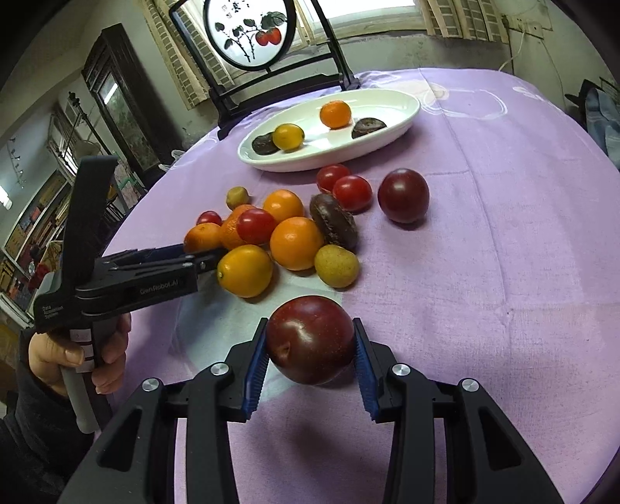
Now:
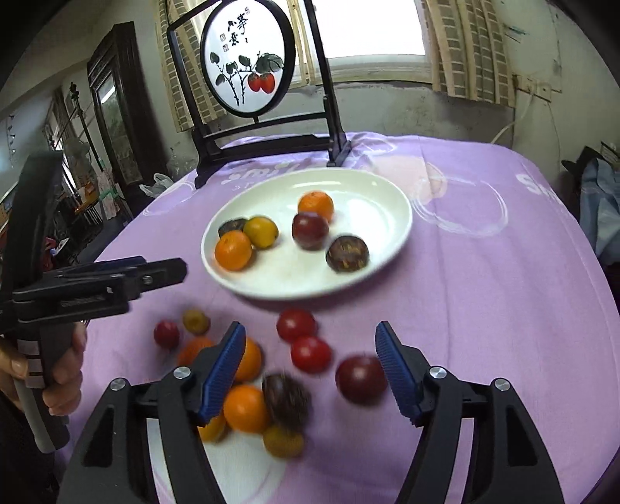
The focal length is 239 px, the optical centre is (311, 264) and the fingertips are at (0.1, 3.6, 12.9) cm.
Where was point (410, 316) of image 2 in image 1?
[435, 165]
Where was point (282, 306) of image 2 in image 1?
[317, 170]
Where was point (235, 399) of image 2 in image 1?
[283, 231]
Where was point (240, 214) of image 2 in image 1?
[268, 131]
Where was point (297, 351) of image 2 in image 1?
[338, 186]
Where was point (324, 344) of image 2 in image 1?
[363, 180]
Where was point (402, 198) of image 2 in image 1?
[409, 97]
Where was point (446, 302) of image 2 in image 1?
[464, 156]
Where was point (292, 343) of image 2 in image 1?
[332, 189]
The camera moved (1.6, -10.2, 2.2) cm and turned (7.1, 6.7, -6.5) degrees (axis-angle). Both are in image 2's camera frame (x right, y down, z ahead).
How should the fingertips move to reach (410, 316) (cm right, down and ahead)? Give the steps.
Same point in image 1: (435, 165)
Lens distortion: too large to triangulate
Depth: about 19.2 cm
Right of the camera: about 8.7 cm
Down from the camera: about 4.6 cm
Offset = (right, down, depth) - fingertips = (8.7, 4.6, 19.2) - (0.1, 3.6, 12.9) = (8.6, 1.0, 6.3) cm
Between the fingers? no
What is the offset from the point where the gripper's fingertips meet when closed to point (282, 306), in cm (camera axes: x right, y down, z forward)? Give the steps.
Same point in image 1: (317, 170)
Lens distortion: small
With the camera's turn undone = (317, 170) rotated by (-7.1, -6.7, 6.5) degrees = (298, 202)
Disparity in y = 202 - 306 = -104 px
Pixels from centre = 202 - 264 = -62 px
Depth = (focal length * move down - pixels from centre * move ahead) / disparity = (239 * (-10.2) - (-62) * 2.2) / (-104) = (-2437.8 - (-136.4)) / (-104) = -2301.4 / (-104) = 22.1 cm
Right of the camera = (x - centre x) * depth / focal length = (282 - 311) * 22.1 / 239 = -2.7 cm
Down from the camera = (y - centre y) * depth / focal length = (306 - 264) * 22.1 / 239 = 3.9 cm
Offset = (right, down, depth) - fingertips = (-2.7, 3.9, 22.1) - (0.1, 3.6, 12.9) = (-2.8, 0.3, 9.2) cm
Between the fingers? no
